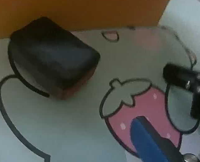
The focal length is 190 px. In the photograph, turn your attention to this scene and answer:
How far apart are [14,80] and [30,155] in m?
0.057

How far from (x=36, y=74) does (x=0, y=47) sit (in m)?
0.054

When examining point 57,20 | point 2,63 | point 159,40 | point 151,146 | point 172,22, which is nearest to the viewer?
point 151,146

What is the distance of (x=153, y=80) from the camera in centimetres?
16.7

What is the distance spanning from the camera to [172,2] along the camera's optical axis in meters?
0.289

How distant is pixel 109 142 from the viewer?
12.2 cm

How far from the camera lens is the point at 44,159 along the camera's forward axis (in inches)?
4.08

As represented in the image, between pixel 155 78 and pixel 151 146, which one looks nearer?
pixel 151 146

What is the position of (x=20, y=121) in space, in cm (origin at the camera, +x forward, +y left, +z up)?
(11.2, 4.9, -2.7)

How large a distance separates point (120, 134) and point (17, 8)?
0.382 ft

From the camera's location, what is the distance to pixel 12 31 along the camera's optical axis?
0.141 metres

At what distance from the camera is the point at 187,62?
0.652 feet

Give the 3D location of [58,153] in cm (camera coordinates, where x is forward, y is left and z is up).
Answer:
(10.8, 2.3, -4.4)

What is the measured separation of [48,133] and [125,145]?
0.169 feet

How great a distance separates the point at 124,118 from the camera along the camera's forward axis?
0.136m

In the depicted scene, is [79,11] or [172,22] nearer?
[79,11]

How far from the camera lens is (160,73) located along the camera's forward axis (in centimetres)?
17.5

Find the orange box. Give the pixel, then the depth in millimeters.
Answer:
(52, 3), 135 millimeters
